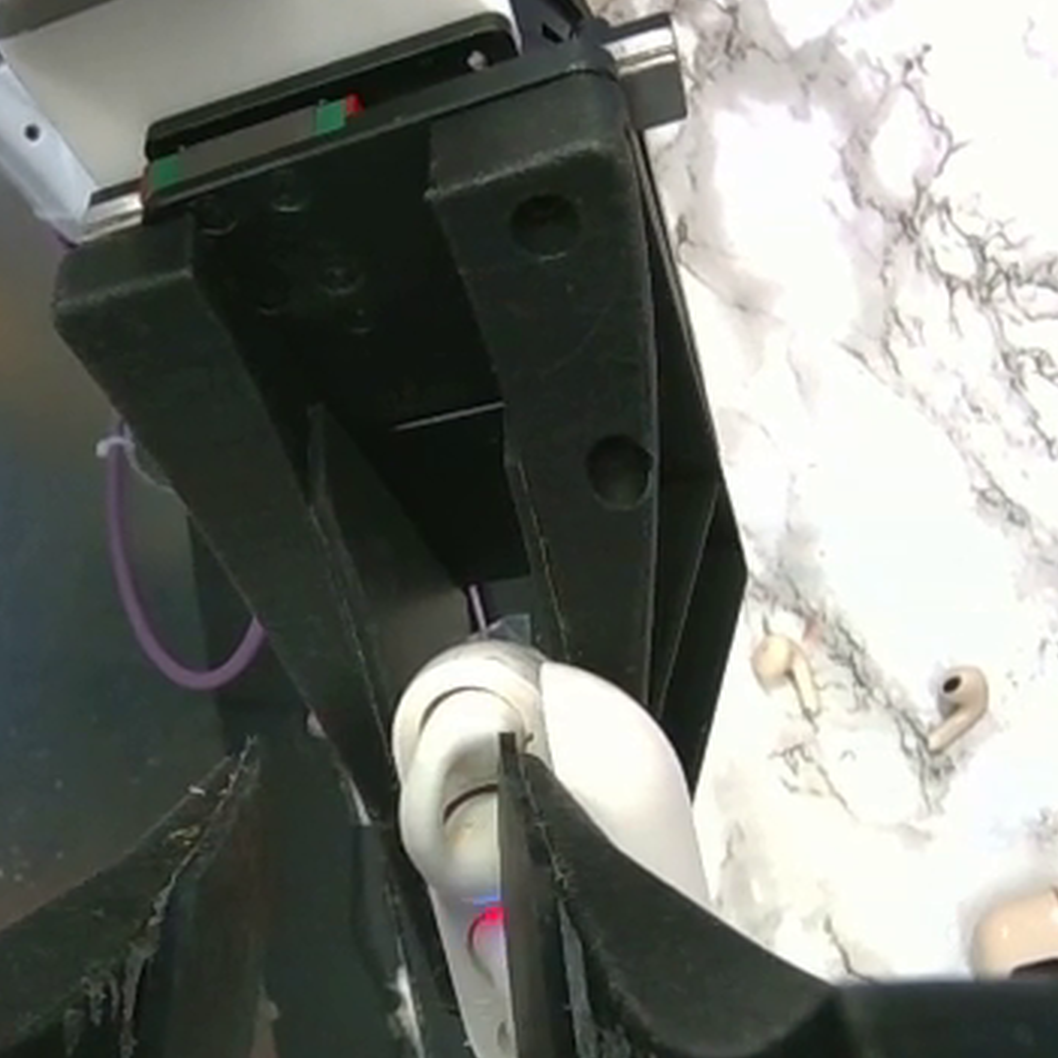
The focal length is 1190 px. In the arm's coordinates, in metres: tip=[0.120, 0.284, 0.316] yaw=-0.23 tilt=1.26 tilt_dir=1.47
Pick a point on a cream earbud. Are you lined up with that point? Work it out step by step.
Cream earbud: pixel (963, 685)
Where the gripper would land if lowered straight down: (417, 791)
Error right in the picture ~ 0.083 m
Error up in the picture ~ 0.084 m
Picture right, in the arm's axes = (cos(yaw), sin(yaw)) = (cos(-0.23), sin(-0.23)) = (0.974, -0.228)
Picture up, in the arm's axes = (-sin(yaw), cos(yaw)) = (0.228, 0.974)
Move = error right * picture right + error up * picture up = 0.083 * (0.974, -0.228) + 0.084 * (0.228, 0.974) = (0.100, 0.063) m
New position = tip + move = (0.120, 0.284) + (0.100, 0.063) = (0.220, 0.347) m
Length of the move = sqrt(0.100**2 + 0.063**2) = 0.118 m
Lined up (within 0.02 m)? 0.118 >= 0.02, so no
